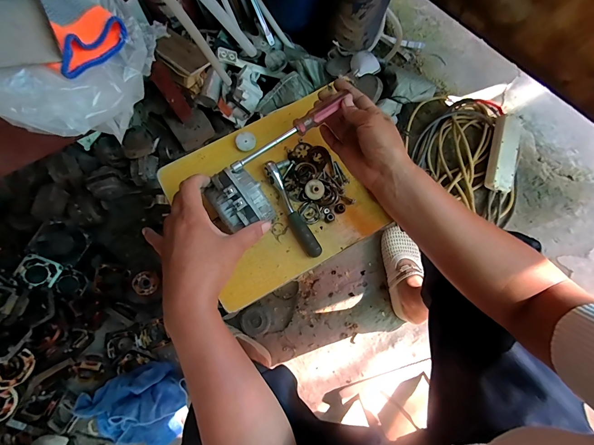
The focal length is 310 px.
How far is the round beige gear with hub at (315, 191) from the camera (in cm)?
43.6
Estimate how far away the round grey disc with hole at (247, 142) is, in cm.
45.7
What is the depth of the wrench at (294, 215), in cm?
44.1
